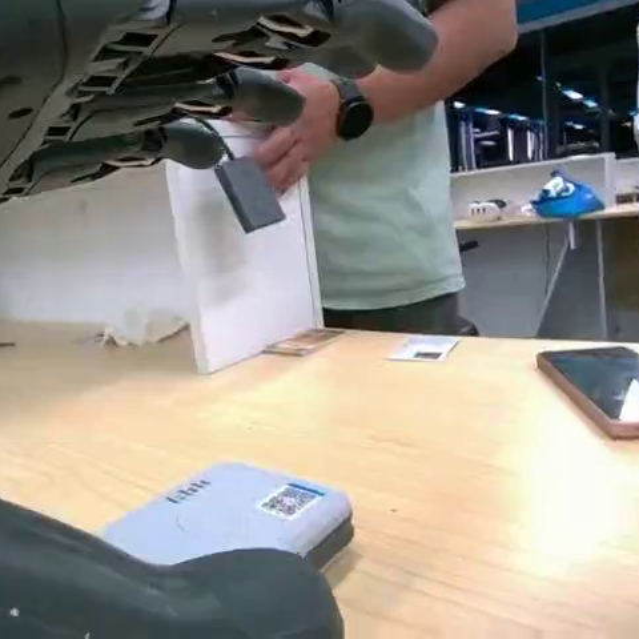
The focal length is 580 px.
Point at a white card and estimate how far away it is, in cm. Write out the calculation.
Pixel: (425, 346)
Edge pixels: (397, 348), (451, 348)
Size in the image = 451 − 397 = 54 px
Actual size ≈ 5.3 cm
Distance = focal length × actual size ÷ size in the image = 580 × 5.3 ÷ 54 = 56.9 cm
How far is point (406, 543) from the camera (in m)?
0.26
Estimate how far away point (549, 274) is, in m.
2.83
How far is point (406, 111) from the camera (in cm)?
69.3
